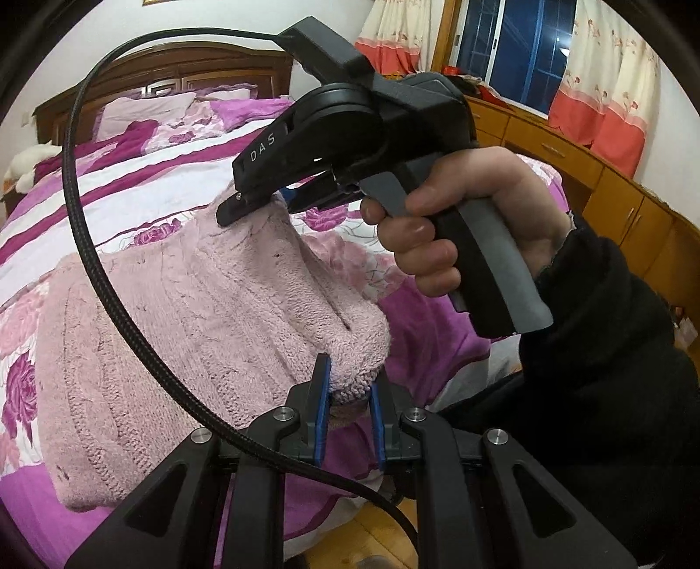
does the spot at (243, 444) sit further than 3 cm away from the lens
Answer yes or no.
Yes.
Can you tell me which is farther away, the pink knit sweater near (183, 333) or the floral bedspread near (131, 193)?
The floral bedspread is further.
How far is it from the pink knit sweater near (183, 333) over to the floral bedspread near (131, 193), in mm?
Roughly 419 mm.
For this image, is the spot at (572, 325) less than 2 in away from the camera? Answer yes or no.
No.
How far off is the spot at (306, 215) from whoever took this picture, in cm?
31.6 cm from the camera.
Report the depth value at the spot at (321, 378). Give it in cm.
Maybe 9.7 cm.
